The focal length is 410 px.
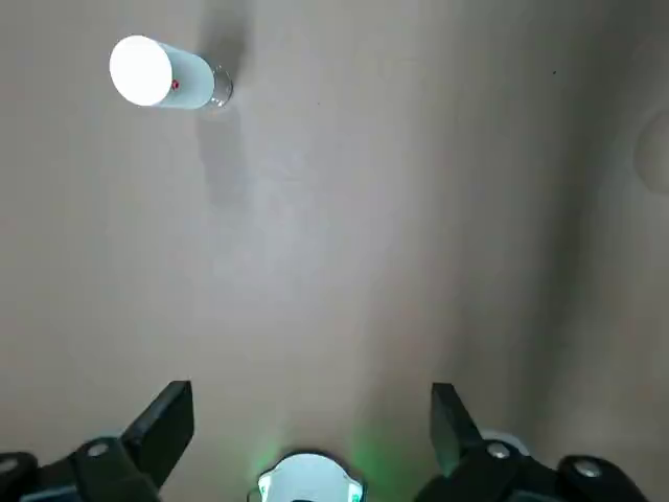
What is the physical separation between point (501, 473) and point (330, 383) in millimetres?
605

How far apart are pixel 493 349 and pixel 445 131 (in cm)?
34.3

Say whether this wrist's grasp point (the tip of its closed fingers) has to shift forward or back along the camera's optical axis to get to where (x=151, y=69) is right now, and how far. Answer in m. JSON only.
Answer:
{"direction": "forward", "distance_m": 0.212}

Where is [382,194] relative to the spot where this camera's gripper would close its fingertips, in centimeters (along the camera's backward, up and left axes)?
(-41.0, 13.8, -7.2)

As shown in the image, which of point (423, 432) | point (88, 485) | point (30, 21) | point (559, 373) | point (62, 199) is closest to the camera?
point (88, 485)

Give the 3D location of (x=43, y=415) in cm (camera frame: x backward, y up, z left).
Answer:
(-72.6, -28.7, 52.9)

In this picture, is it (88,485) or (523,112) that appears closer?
(88,485)

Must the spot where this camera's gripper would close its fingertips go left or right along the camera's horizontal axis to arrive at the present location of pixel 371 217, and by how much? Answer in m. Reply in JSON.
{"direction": "right", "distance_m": 0.058}

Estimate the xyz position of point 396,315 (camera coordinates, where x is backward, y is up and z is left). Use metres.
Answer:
(-0.624, -0.090, -0.093)

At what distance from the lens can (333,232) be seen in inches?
23.13

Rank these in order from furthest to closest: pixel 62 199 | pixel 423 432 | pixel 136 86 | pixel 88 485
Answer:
pixel 423 432
pixel 62 199
pixel 136 86
pixel 88 485

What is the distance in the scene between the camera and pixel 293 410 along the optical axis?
692 millimetres

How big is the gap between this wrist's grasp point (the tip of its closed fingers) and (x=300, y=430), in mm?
606

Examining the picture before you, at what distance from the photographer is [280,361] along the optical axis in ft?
2.17

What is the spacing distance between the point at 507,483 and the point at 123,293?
2.185 ft

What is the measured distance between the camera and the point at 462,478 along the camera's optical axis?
0.08 m

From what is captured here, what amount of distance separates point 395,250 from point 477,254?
0.12 meters

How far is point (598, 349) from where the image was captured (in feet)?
2.04

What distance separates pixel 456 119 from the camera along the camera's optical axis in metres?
0.53

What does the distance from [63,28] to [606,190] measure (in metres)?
0.75

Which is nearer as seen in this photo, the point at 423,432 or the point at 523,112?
the point at 523,112

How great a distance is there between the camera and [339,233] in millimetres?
588

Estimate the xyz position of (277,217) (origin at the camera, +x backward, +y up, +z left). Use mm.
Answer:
(-584, 57, 84)

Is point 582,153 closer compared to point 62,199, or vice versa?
point 582,153

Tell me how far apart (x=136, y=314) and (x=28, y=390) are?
0.27m

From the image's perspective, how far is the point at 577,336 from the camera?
61.8 centimetres

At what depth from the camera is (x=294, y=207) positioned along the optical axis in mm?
579
